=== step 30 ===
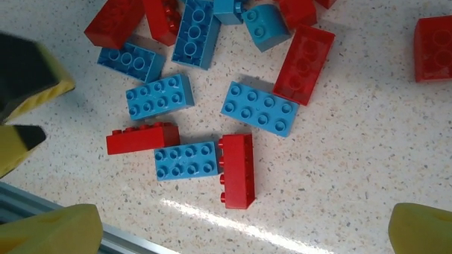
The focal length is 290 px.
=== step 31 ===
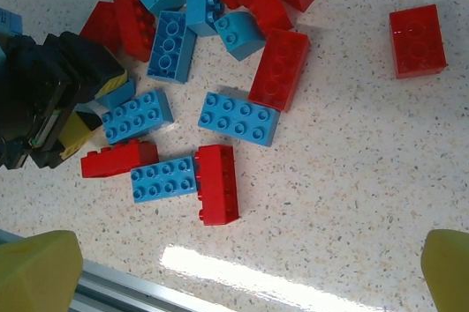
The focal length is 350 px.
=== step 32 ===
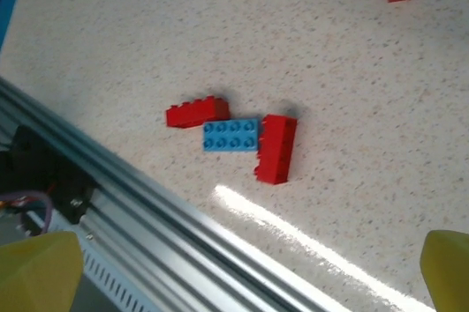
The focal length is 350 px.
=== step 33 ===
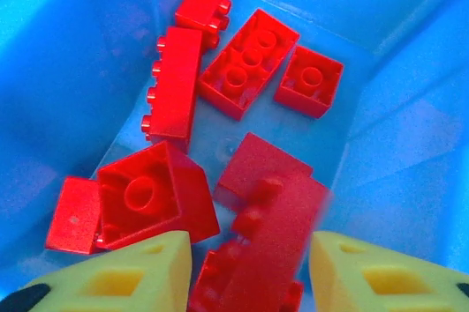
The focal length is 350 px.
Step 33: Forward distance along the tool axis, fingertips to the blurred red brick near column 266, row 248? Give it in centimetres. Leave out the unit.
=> 3
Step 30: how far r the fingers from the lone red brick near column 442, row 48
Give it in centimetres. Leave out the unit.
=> 21
